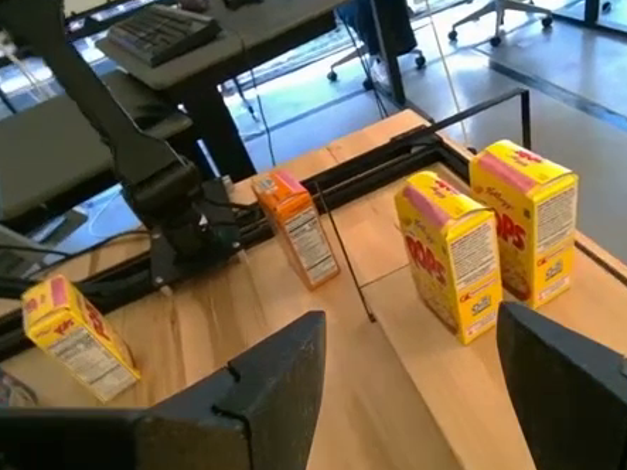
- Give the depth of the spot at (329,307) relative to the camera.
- about 51.6 cm
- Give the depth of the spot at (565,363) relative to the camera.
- about 6.9 cm
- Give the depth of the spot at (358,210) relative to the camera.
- about 63.5 cm
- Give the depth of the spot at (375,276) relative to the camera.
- about 52.9 cm
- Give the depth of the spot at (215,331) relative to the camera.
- about 54.8 cm
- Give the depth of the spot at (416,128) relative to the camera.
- about 74.0 cm
